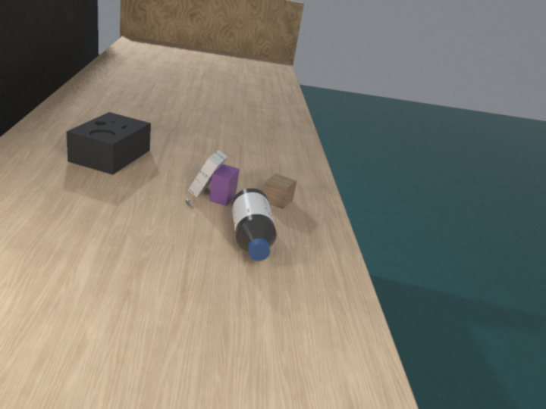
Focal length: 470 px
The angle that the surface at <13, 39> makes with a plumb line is 0°.
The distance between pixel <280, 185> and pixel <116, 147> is 30 cm.
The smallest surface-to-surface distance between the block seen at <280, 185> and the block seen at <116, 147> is 27 cm.
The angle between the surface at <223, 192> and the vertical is 0°.
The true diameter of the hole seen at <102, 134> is 4 cm.
